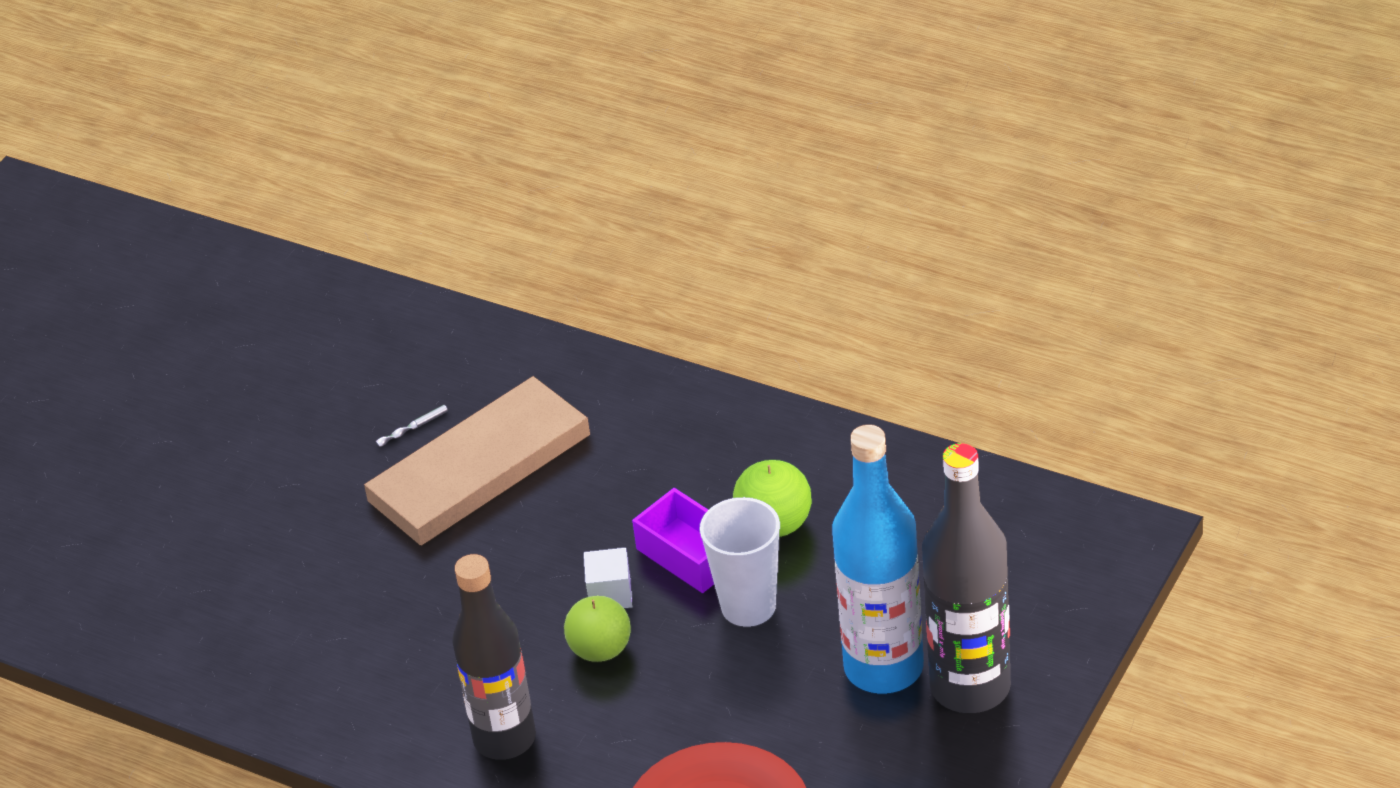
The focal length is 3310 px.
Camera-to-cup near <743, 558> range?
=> Depth: 3.10 m.
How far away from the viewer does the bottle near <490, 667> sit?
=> 3.00 m.
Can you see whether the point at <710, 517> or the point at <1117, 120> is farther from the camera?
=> I'd go with the point at <1117, 120>.
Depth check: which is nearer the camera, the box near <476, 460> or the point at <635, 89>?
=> The nearer one is the box near <476, 460>.
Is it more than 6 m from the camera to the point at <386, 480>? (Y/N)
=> N
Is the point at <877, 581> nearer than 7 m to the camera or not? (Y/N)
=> Y
